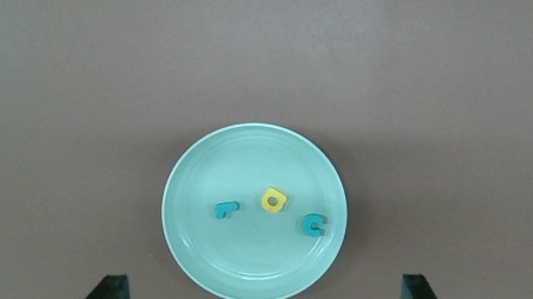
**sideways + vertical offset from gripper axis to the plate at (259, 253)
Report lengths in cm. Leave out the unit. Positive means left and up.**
[3.1, -12.8]

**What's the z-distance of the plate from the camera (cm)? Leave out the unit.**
51.5

